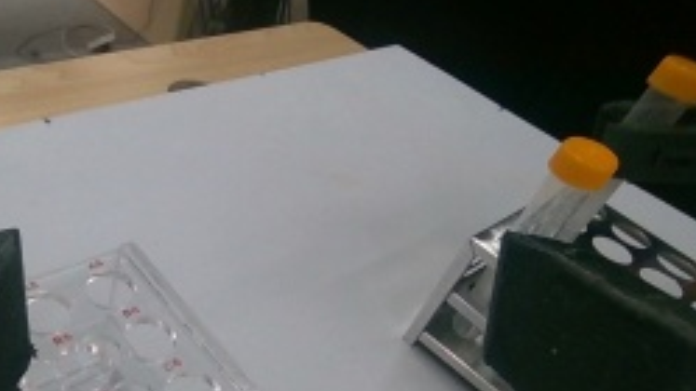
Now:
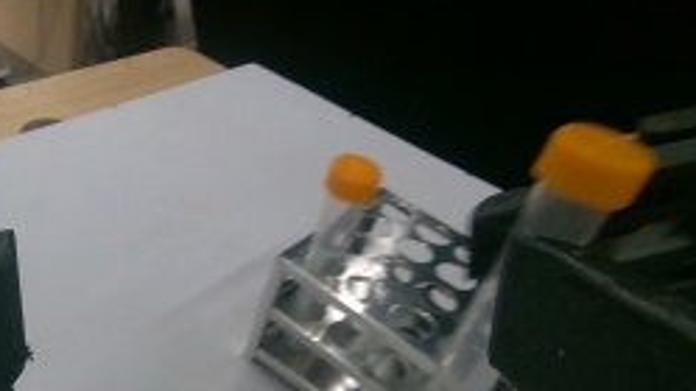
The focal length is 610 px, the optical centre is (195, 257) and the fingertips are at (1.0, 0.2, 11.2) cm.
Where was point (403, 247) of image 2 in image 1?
[601, 244]
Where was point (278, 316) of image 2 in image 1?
[457, 301]
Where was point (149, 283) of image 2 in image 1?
[305, 253]
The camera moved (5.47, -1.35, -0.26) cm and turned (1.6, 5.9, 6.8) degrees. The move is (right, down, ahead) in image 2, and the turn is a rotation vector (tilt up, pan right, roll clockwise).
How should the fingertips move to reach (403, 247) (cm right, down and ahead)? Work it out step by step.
Same point in image 1: (601, 244)
Lens distortion: small
Without the rotation = (601, 244) rotated by (-1.6, -5.9, -6.8) degrees = (513, 220)
Shift in x = 513 − 403 = 110 px
Pixels from centre = 513 − 195 = 318 px
Depth = (focal length × move right − pixels from centre × move ahead) ÷ shift = (610 × 5.47 − 318 × (-0.26)) ÷ 110 = (3336.7 − (-82.68)) ÷ 110 = 3419.38 ÷ 110 = 31.1 cm
Right of the camera = (x − centre x) × depth ÷ focal length = (403 − 195) × 31.1 ÷ 610 = 10.6 cm
Down from the camera = (y − centre y) × depth ÷ focal length = (247 − 257) × 31.1 ÷ 610 = -0.5 cm
From the fingertips = (right, down, depth) − fingertips = (10.6, -0.5, 31.1) − (1.0, 0.2, 11.2) = (9.6, -0.7, 19.9) cm
Between the fingers? no
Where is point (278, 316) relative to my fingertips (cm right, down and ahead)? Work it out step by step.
Same point in image 1: (457, 301)
Lens distortion: small
Without the rotation = (457, 301) rotated by (-1.6, -5.9, -6.8) degrees = (390, 290)
Shift in x = 390 − 278 = 112 px
Pixels from centre = 390 − 195 = 195 px
Depth = (focal length × move right − pixels from centre × move ahead) ÷ shift = (610 × 5.47 − 195 × (-0.26)) ÷ 112 = (3336.7 − (-50.7)) ÷ 112 = 3387.4 ÷ 112 = 30.2 cm
Right of the camera = (x − centre x) × depth ÷ focal length = (278 − 195) × 30.2 ÷ 610 = 4.1 cm
Down from the camera = (y − centre y) × depth ÷ focal length = (316 − 257) × 30.2 ÷ 610 = 2.9 cm
From the fingertips = (right, down, depth) − fingertips = (4.1, 2.9, 30.2) − (1.0, 0.2, 11.2) = (3.1, 2.7, 19.0) cm
Between the fingers? no
